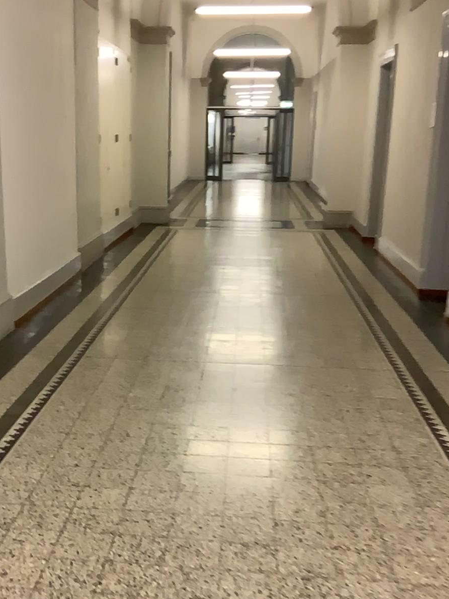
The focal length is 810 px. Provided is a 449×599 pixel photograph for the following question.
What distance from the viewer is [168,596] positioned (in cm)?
260

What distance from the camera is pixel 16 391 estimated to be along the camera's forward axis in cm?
460

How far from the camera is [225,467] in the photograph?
366cm

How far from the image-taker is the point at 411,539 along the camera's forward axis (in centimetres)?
307

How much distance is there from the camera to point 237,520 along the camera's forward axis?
315 centimetres

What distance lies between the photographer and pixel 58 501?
10.6 ft

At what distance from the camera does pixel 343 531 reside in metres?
3.10

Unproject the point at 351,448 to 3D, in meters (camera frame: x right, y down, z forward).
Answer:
(0.61, 0.72, 3.95)

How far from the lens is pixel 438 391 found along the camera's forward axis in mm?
4763

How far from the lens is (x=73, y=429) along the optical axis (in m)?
4.03
